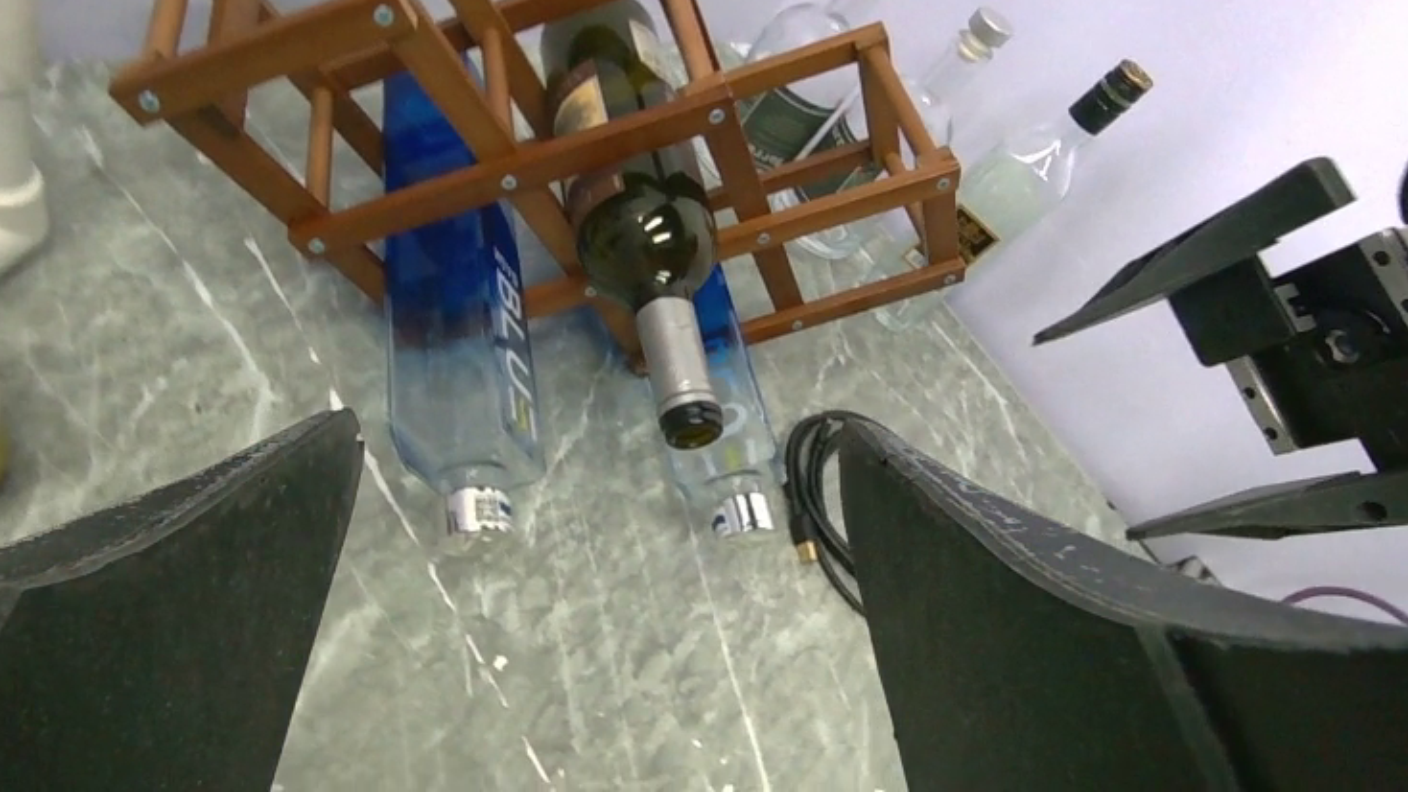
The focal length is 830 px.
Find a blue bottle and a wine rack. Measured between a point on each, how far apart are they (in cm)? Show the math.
Blue bottle: at (467, 419), depth ~ 38.6 cm
Wine rack: at (336, 45), depth ~ 32.4 cm
Difference in the image plane ~ 15.8 cm
Depth difference = 38.6 - 32.4 = 6.2 cm
Total distance = sqrt(difference in the image plane**2 + depth difference**2) = sqrt(15.8**2 + 6.2**2) = 17.0 cm
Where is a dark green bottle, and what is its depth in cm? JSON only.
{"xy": [635, 202], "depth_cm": 41.3}
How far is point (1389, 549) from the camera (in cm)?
67.4
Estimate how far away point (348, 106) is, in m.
0.49
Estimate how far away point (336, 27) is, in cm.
31.8
